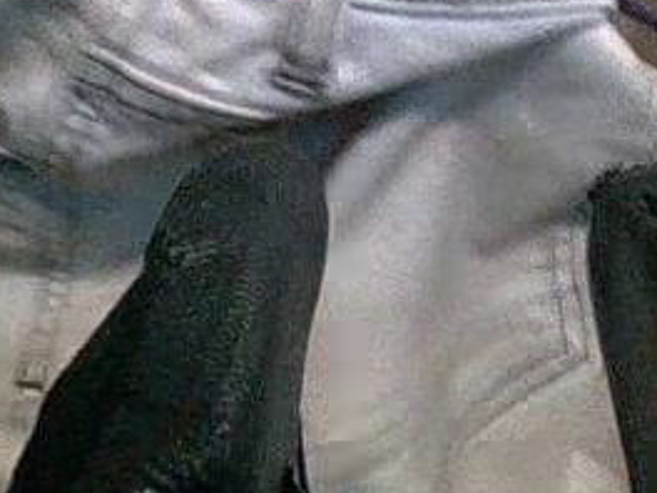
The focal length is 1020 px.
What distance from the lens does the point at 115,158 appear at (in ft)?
0.712

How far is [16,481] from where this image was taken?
68 mm

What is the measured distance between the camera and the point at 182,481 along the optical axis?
63mm

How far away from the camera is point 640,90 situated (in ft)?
0.691

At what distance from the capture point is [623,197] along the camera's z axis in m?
0.091

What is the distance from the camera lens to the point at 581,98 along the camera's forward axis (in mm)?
212

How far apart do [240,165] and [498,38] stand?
120 millimetres

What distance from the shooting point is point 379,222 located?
0.215 m

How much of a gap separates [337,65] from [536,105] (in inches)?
1.85

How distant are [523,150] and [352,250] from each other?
43 mm

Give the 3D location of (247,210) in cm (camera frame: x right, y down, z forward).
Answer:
(-0.6, -0.3, 8.1)

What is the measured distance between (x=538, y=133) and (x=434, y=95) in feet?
0.081

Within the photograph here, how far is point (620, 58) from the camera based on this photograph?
0.209m

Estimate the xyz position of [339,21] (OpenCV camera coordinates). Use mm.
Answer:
(2, -43, 189)

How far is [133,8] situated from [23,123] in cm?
3.6

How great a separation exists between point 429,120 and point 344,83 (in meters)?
0.029

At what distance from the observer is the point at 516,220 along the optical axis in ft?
0.731

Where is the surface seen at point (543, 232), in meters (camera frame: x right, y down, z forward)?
(0.048, -0.003, 0.227)
